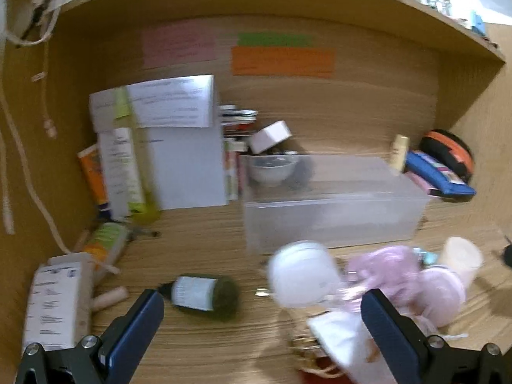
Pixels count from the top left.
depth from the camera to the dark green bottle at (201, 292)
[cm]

18.5

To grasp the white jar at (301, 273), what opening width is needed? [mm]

64

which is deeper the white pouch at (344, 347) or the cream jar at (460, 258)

cream jar

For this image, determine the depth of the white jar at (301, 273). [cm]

19.8

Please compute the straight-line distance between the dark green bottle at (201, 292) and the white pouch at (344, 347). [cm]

12.1

